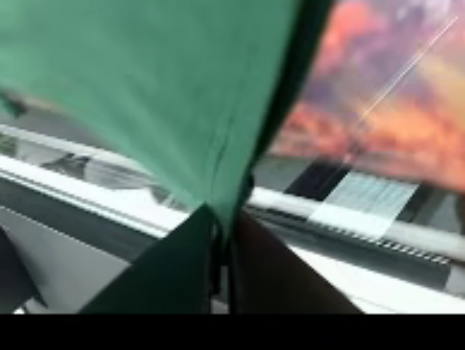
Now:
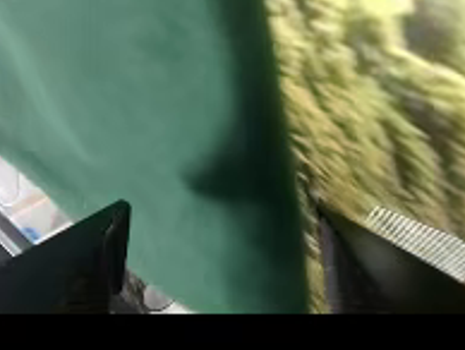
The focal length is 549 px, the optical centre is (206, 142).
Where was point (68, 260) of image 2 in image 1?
on the gripper
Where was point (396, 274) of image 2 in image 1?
on the gripper
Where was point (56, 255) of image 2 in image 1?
on the gripper
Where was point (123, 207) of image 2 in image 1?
on the gripper
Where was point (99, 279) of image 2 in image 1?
on the gripper
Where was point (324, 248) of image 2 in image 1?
on the gripper
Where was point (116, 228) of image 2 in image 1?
on the gripper
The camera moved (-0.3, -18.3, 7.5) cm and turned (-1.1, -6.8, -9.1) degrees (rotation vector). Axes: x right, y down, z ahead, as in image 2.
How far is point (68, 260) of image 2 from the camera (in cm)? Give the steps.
In image 1: it moves with the camera, so can't triangulate
Depth by eye ~ 12.2 cm
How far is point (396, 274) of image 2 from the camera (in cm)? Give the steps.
In image 1: it moves with the camera, so can't triangulate
Depth by eye ~ 11.1 cm
